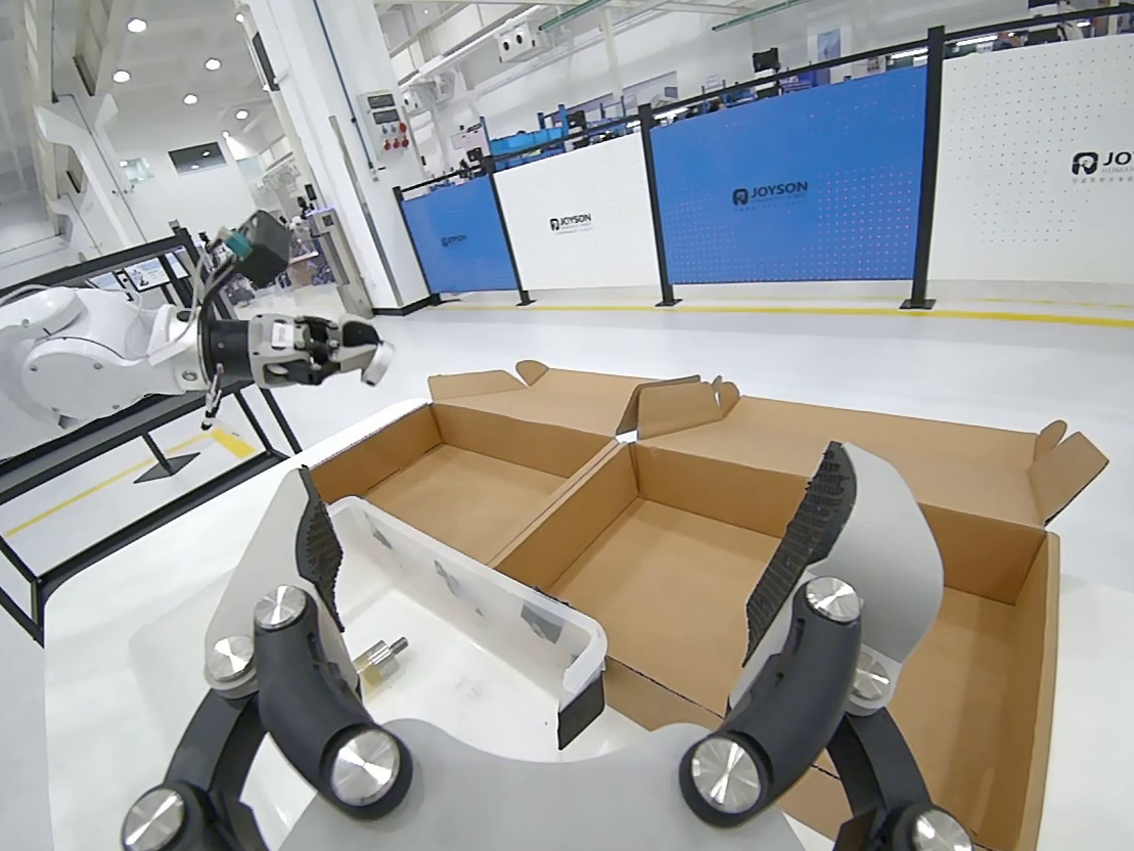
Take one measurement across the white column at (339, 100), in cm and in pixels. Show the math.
True size ≈ 84.6 cm
Endpoints: (289, 115), (396, 84)
Size in pixels = √((396 - 289)² + (115 - 84)²) = 111 px
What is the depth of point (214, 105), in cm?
475.3
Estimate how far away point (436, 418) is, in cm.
70.0
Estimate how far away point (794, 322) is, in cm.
254.7
